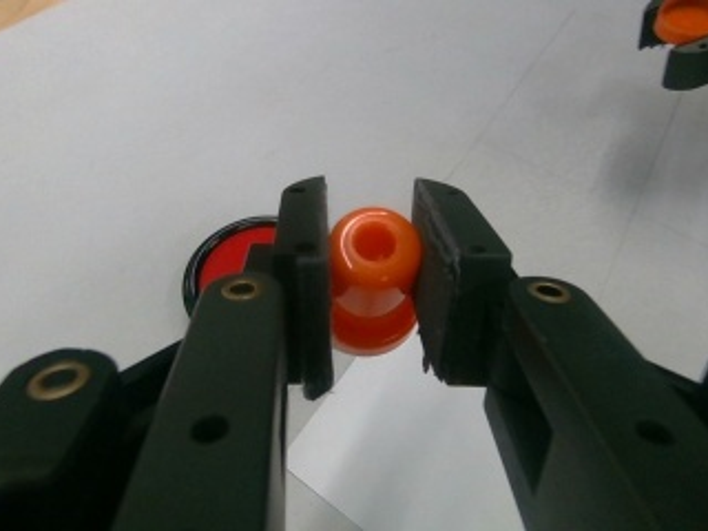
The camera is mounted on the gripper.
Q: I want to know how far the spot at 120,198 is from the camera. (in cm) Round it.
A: 23 centimetres
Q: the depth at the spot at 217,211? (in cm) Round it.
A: 23 centimetres
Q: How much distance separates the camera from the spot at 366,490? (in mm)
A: 170 millimetres
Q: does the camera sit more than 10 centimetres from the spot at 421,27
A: yep
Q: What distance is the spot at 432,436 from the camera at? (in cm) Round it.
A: 18 centimetres
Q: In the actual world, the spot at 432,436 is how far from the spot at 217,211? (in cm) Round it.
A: 14 centimetres
